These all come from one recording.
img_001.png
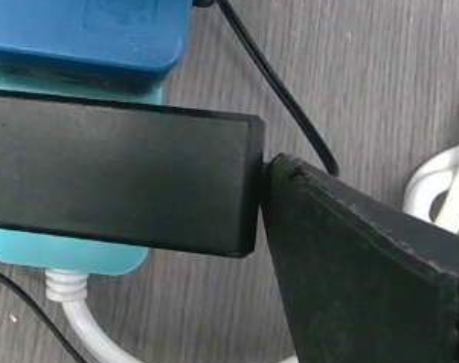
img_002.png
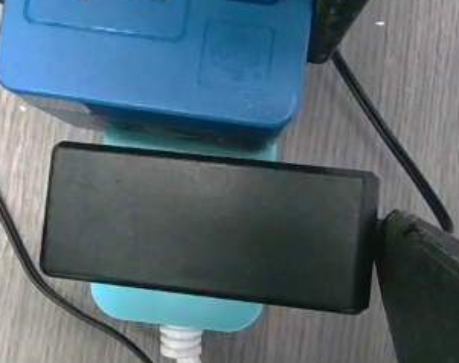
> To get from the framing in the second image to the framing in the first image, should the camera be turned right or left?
Right.
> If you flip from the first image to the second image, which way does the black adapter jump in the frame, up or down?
Down.
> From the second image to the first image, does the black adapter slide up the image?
Yes.
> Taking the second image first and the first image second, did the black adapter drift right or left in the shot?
Left.
